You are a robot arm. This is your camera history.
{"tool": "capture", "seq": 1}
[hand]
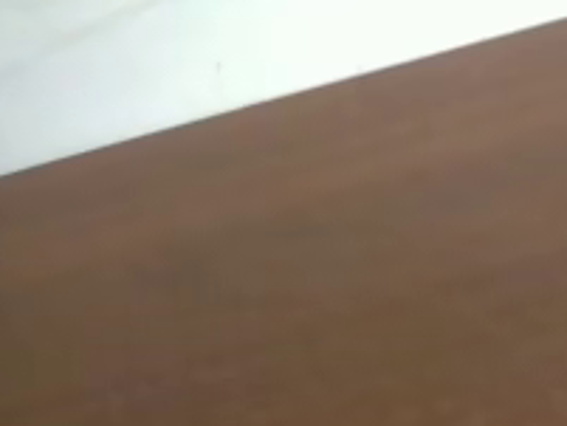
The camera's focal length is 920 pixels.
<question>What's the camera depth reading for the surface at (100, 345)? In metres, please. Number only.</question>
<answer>0.415</answer>
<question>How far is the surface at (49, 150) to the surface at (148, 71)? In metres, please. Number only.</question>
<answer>0.085</answer>
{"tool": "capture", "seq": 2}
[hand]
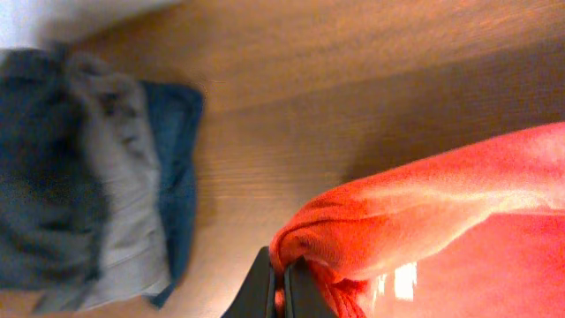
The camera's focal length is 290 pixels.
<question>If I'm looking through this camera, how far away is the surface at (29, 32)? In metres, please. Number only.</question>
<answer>0.387</answer>
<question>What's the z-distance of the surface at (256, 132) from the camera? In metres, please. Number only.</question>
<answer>0.314</answer>
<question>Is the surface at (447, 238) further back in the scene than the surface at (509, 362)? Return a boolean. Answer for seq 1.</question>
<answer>True</answer>
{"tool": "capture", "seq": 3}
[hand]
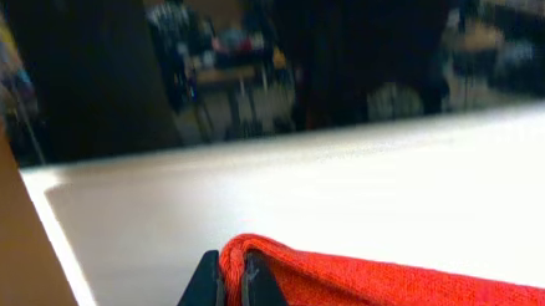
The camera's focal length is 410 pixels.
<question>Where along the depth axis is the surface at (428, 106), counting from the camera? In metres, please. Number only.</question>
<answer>0.783</answer>
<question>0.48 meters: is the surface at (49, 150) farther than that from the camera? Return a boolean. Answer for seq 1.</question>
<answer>True</answer>
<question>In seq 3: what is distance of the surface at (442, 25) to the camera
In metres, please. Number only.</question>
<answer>0.716</answer>
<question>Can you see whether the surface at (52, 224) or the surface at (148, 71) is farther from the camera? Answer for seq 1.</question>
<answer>surface at (148, 71)</answer>
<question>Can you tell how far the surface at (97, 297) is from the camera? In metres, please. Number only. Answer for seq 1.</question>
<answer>0.452</answer>
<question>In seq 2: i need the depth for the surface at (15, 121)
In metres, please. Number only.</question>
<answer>0.244</answer>
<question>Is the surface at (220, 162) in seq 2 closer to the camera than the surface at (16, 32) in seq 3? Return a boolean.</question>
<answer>True</answer>
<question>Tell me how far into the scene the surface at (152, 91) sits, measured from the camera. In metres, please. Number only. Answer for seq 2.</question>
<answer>0.313</answer>
